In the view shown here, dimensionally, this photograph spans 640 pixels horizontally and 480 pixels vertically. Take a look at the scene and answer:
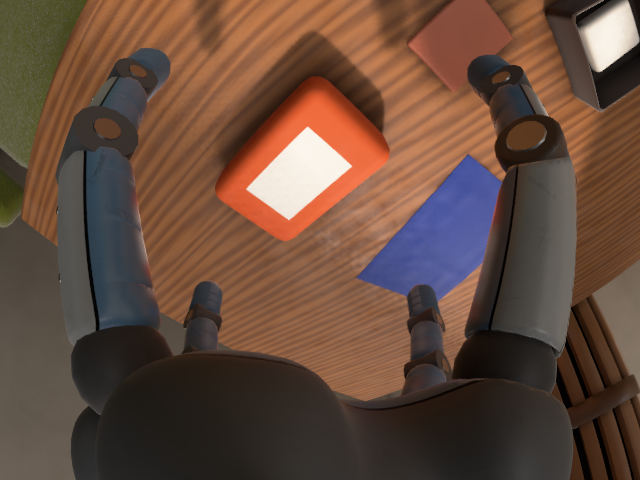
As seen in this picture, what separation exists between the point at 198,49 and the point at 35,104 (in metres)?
0.657

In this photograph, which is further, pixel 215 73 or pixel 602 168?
pixel 602 168

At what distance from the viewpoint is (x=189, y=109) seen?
267mm

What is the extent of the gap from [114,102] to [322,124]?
181 millimetres

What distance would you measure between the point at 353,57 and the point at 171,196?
0.247 metres

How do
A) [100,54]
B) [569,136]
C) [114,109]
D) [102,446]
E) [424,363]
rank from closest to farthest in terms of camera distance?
1. [102,446]
2. [114,109]
3. [424,363]
4. [100,54]
5. [569,136]

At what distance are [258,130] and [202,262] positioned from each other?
0.717 feet

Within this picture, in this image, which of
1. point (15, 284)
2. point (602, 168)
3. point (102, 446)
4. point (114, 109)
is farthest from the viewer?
point (15, 284)

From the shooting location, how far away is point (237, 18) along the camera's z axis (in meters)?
0.213

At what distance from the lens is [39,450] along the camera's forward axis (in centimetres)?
57.4

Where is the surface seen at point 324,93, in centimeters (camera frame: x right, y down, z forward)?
(0.3, -11.2, 22.4)

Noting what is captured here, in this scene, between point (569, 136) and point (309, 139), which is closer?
point (309, 139)

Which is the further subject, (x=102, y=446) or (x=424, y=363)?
(x=424, y=363)

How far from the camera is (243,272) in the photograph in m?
0.420

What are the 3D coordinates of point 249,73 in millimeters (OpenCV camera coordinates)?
(-63, -148, 248)

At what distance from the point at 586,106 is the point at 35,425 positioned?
153.3 cm

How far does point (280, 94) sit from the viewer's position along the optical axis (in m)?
0.262

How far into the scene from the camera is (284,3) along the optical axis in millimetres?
206

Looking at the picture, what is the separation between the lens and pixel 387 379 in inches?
26.46

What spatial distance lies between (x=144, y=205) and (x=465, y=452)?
393 mm

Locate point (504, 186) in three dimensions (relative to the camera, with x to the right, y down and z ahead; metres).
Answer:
(0.047, -0.014, 0.070)

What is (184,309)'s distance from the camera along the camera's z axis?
1.585ft

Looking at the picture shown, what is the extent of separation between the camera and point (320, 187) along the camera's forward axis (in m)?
0.278
